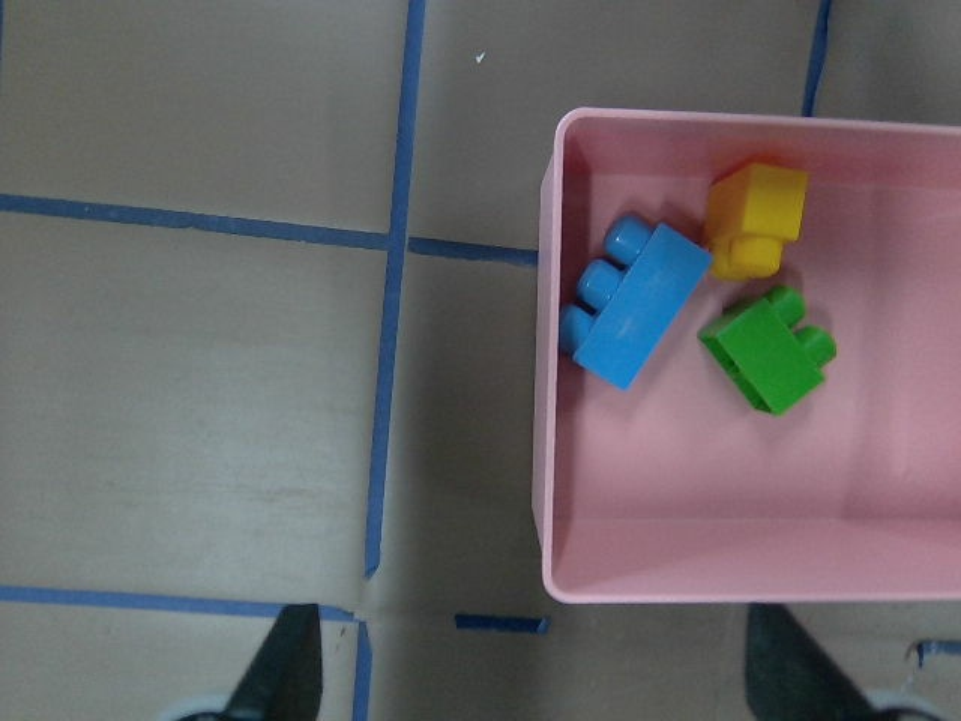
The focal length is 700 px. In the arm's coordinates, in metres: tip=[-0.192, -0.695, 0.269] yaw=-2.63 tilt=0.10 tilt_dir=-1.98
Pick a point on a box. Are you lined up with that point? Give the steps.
Box: pixel (550, 374)
Spot straight below the gripper: (473, 432)
Error right in the image ≈ 0.033 m
Error up in the image ≈ 0.042 m
Image right, in the arm's axes = (cos(yaw), sin(yaw)) = (cos(-2.63), sin(-2.63)) = (-0.872, -0.490)
Image up, in the arm's axes = (-sin(yaw), cos(yaw)) = (0.490, -0.872)
Move = error right * image right + error up * image up = 0.033 * (-0.872, -0.490) + 0.042 * (0.490, -0.872) = (-0.008, -0.053) m
Target = tip + move = (-0.192, -0.695) + (-0.008, -0.053) = (-0.200, -0.748) m
Length of the move = sqrt((-0.008)^2 + (-0.053)^2) = 0.054 m
Lined up (within 0.02 m)? 0.054 >= 0.02, so no
